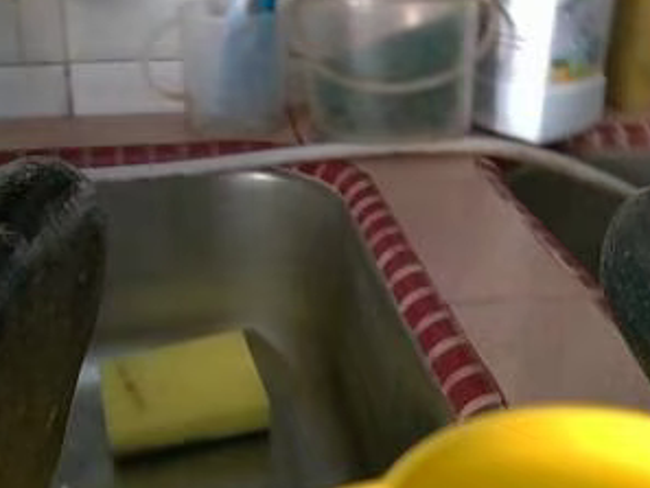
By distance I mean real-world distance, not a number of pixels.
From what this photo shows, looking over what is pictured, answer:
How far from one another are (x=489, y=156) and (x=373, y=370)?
0.168 metres

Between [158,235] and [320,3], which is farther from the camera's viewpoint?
[158,235]

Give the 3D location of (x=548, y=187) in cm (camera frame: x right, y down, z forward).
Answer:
(13.8, -3.6, 55.2)

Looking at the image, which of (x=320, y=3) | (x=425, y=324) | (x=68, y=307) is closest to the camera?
(x=68, y=307)

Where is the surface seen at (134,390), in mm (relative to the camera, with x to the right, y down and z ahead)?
(-114, 86, 532)

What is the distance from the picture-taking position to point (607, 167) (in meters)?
0.569

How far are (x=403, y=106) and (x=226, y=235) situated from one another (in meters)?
0.135

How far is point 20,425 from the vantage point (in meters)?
0.075

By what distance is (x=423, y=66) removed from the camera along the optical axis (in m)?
0.488

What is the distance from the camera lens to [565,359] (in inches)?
13.45

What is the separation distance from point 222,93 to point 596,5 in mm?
233

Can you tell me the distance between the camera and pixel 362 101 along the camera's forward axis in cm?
49.7

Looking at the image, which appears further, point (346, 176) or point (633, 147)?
point (633, 147)

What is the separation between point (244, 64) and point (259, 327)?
6.53 inches

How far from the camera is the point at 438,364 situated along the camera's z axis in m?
0.349

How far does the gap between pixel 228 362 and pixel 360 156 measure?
15.1 cm

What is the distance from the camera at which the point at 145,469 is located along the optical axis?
518 millimetres

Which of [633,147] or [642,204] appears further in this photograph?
[633,147]

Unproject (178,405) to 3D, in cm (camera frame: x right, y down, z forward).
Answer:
(-8.6, 9.3, 52.4)

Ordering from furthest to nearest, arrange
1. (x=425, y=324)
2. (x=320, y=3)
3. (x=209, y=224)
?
1. (x=209, y=224)
2. (x=320, y=3)
3. (x=425, y=324)

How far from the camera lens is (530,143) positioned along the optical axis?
54.9 cm

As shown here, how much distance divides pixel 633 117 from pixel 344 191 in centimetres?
23.1

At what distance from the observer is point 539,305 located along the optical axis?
0.377m
